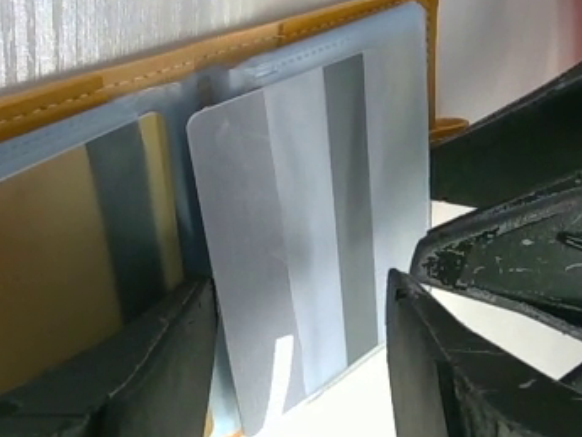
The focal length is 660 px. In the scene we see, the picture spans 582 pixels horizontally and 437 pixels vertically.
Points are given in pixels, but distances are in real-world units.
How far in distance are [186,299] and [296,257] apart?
0.136ft

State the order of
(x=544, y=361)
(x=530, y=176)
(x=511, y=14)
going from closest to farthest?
(x=530, y=176) → (x=511, y=14) → (x=544, y=361)

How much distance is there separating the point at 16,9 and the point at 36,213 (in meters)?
0.034

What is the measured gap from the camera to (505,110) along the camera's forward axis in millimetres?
179

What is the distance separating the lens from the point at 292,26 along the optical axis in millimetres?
148

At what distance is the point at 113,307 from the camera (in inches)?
5.14

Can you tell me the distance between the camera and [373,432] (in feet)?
0.771

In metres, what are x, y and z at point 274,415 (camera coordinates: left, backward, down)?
(0.004, -0.174, 0.052)

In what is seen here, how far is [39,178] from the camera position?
0.112m

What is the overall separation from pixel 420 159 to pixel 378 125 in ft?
0.071

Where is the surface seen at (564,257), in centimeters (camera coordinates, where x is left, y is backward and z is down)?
(-6.1, -14.7, 0.9)

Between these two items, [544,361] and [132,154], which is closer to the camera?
[132,154]

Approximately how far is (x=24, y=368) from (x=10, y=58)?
0.055 meters

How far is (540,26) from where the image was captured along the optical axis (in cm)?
23.1

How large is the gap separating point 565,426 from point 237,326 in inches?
3.81

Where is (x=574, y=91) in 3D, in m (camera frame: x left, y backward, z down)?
(-0.074, -0.171, -0.033)

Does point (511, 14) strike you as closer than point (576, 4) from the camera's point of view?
Yes

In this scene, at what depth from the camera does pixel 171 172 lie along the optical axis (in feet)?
0.433

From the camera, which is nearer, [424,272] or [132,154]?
[132,154]

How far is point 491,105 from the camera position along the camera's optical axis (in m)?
0.224

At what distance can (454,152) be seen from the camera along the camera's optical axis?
0.186 m

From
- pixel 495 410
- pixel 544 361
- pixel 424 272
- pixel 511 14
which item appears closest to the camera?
pixel 495 410

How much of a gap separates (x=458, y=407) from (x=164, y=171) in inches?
2.96
